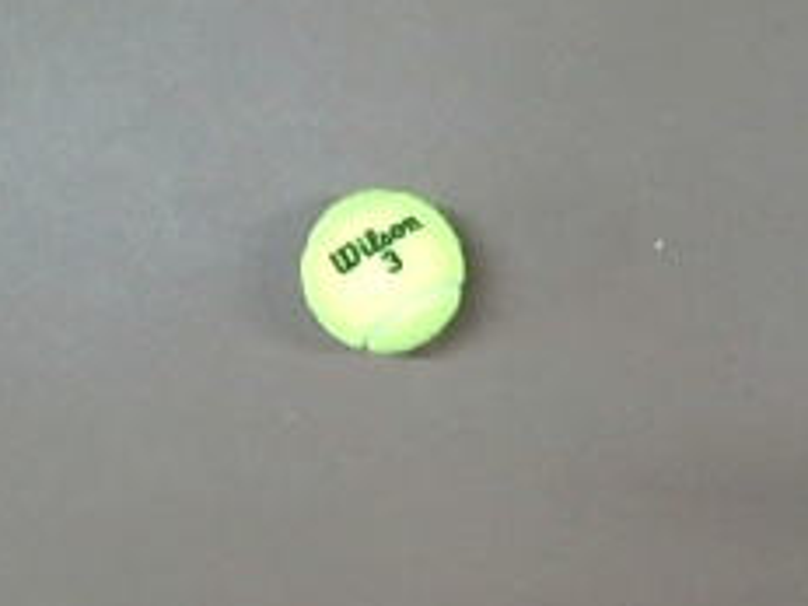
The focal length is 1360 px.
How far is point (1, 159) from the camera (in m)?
0.604
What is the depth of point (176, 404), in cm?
62.1
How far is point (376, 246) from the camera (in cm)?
55.4
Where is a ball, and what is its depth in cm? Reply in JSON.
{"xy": [383, 264], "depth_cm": 55.3}
